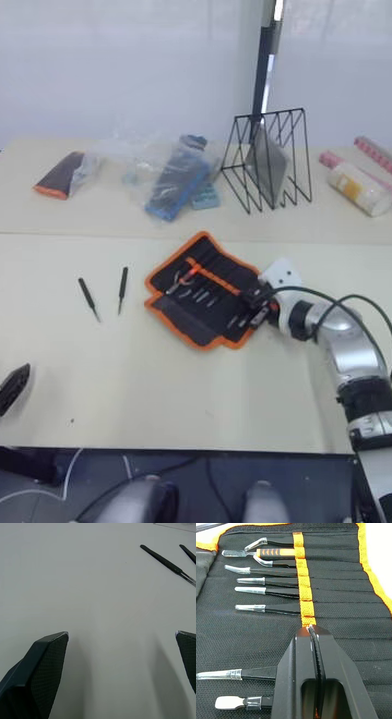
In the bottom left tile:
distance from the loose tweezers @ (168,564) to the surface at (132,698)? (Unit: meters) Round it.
Roughly 0.17 meters.
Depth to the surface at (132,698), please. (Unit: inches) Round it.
Roughly 4 inches.
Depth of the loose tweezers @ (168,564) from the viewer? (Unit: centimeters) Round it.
Roughly 20 centimeters.
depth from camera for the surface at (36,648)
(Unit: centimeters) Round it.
Roughly 7 centimeters.
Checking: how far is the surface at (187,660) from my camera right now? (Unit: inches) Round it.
Roughly 3 inches.
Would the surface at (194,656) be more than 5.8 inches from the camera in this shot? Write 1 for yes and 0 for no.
0
